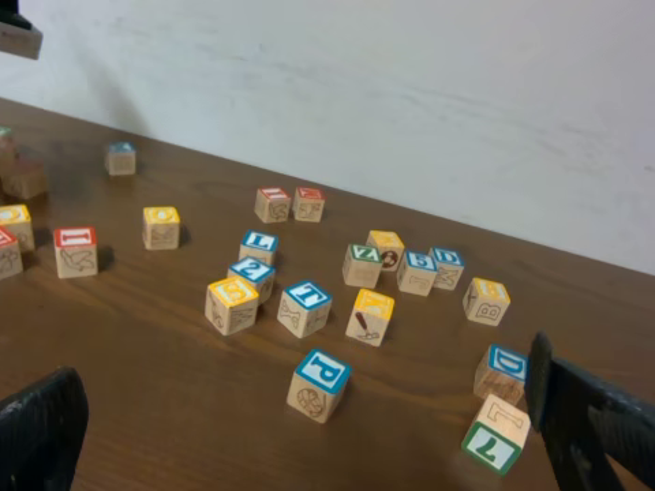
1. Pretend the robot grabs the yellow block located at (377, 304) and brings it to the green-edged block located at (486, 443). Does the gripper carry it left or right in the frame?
right
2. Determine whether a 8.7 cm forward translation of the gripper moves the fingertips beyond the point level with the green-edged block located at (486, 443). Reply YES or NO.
NO
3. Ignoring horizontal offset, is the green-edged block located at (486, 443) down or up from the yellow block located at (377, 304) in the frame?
down
